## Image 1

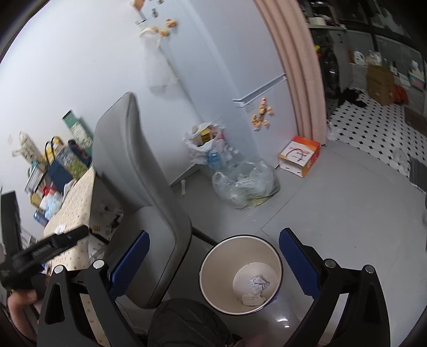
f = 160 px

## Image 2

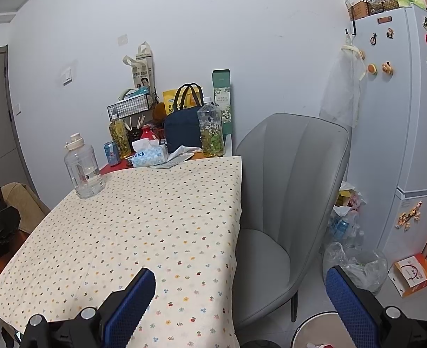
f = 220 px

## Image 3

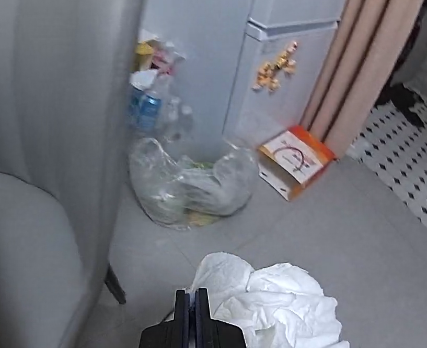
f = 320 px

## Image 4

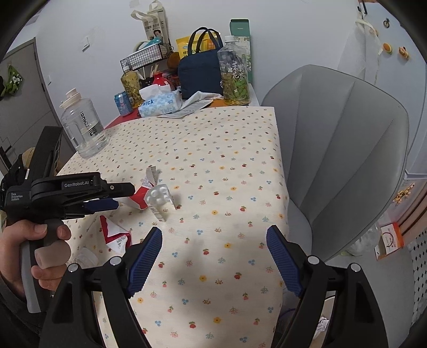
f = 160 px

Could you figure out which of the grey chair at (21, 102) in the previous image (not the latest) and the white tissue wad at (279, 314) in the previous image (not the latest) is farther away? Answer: grey chair
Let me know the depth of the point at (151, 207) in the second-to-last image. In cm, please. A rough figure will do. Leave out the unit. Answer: 94
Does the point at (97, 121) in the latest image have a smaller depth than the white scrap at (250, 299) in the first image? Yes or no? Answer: Yes.
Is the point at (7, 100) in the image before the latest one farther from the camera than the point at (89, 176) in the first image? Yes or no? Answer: No.
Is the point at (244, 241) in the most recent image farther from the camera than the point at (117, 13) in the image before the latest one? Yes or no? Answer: No.
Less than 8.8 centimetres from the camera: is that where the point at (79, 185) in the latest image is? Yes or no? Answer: No.
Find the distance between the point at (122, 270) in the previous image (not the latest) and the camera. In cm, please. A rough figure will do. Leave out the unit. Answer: 87
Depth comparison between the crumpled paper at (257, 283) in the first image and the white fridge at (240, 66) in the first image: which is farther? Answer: white fridge
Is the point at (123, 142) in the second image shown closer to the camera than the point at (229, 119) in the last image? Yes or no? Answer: No.
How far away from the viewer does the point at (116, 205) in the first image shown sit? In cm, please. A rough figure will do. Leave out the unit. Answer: 116
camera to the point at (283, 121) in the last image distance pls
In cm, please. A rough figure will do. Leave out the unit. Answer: 45
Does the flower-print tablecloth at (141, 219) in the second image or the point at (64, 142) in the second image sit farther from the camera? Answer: point at (64, 142) in the second image
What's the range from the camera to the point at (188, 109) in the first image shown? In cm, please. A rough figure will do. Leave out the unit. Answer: 116
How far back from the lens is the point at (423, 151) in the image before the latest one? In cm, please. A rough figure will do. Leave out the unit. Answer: 164
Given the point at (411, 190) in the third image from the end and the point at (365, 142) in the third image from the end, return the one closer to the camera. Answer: point at (411, 190) in the third image from the end
